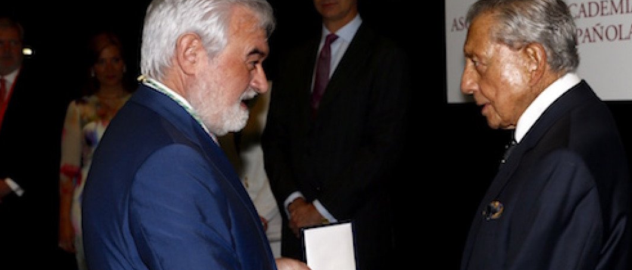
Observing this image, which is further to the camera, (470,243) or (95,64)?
(95,64)

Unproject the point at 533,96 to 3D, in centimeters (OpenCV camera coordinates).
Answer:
(44, -8, 183)

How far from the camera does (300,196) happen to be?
3492 millimetres

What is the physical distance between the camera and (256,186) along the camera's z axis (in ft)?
13.1

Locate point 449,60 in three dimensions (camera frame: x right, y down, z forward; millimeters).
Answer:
(538, -301, 3654)

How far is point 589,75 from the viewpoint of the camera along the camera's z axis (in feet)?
9.93

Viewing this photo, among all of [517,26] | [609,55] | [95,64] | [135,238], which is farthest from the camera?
[95,64]

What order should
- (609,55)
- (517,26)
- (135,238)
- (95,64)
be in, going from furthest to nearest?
(95,64) → (609,55) → (517,26) → (135,238)

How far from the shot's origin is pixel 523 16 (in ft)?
5.86

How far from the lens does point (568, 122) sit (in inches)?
66.4

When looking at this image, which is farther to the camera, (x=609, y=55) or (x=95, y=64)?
(x=95, y=64)

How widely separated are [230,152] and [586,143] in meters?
2.39

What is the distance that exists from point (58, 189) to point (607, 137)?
126 inches

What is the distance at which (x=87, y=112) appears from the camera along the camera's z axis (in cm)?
423

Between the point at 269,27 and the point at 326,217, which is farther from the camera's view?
the point at 326,217

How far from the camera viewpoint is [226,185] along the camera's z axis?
1575 millimetres

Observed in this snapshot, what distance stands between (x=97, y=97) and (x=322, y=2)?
132 cm

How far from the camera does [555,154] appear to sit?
5.25ft

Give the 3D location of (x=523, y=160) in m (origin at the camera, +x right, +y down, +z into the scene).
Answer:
(0.40, 0.05, 1.73)

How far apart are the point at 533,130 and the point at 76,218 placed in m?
2.87

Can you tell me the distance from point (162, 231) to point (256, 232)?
0.21 m

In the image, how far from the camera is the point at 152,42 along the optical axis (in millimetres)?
1675

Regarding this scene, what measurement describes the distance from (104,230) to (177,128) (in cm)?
21
